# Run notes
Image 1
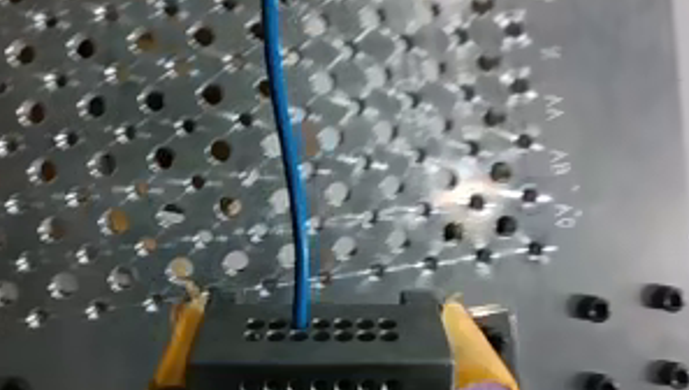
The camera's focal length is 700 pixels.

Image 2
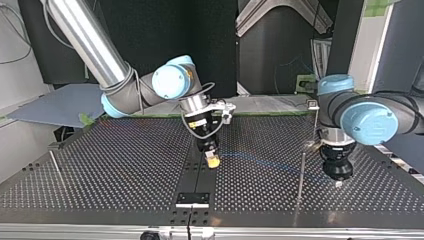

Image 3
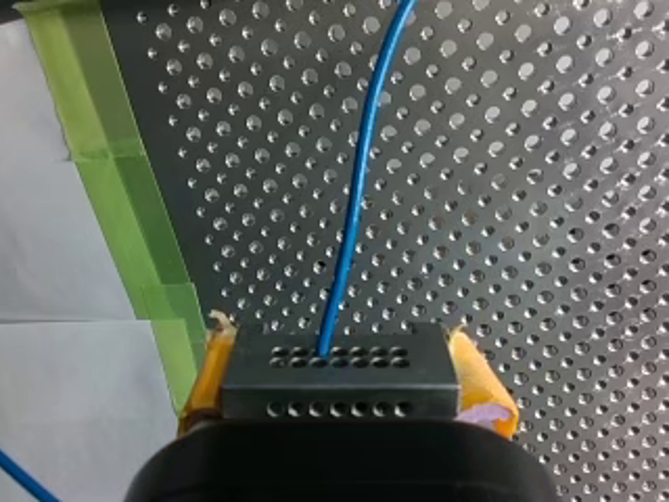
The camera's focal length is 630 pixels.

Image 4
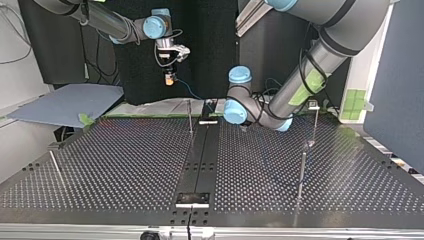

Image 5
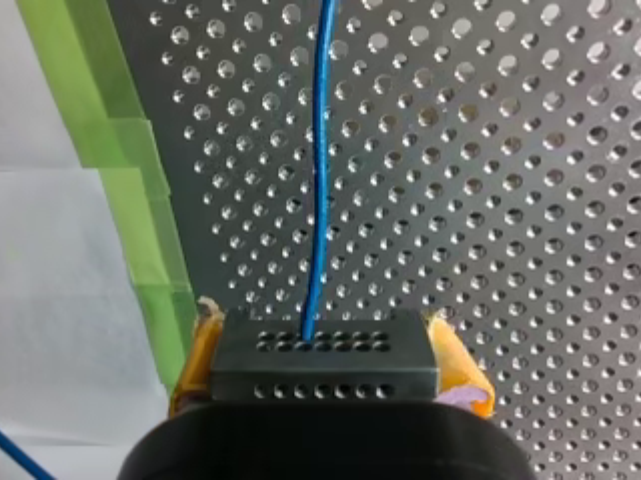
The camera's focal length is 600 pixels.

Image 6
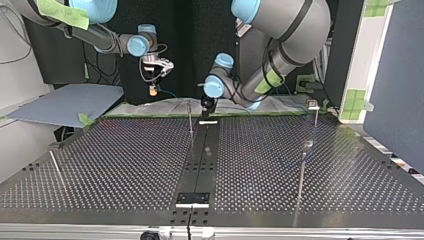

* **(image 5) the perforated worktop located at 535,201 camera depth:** 32.5 cm.
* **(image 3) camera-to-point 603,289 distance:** 39.5 cm.
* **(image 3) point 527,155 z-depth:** 36.9 cm.
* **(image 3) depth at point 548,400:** 43.5 cm.
